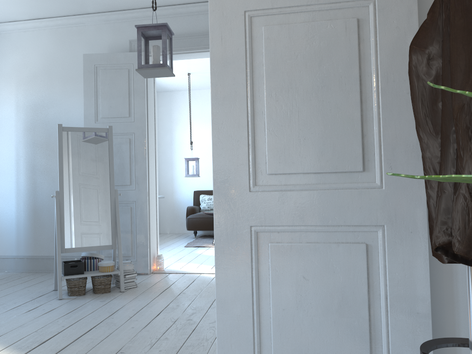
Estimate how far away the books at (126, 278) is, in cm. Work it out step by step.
Endpoints: (114, 278), (136, 275)
True size: about 21.0 cm
Size in pixels = sqrt((136 - 114)^2 + (278 - 275)^2) = 22 px
Focal length: about 450 px
Depth = focal length * true size / size in pixels = 450 * 21.0 / 22 = 429.5 cm
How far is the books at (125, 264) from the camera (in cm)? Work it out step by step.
Endpoints: (116, 265), (132, 262)
True size: about 15.1 cm
Size in pixels = sqrt((132 - 116)^2 + (265 - 262)^2) = 16 px
Depth = focal length * true size / size in pixels = 450 * 15.1 / 16 = 424.7 cm
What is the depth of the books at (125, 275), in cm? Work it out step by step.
Endpoints: (114, 277), (137, 274)
True size: about 21.4 cm
Size in pixels = sqrt((137 - 114)^2 + (277 - 274)^2) = 23 px
Depth = focal length * true size / size in pixels = 450 * 21.4 / 23 = 418.7 cm
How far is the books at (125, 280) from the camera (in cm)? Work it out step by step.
Endpoints: (113, 280), (136, 280)
True size: about 21.9 cm
Size in pixels = 136 - 113 = 23 px
Depth = focal length * true size / size in pixels = 450 * 21.9 / 23 = 428.5 cm
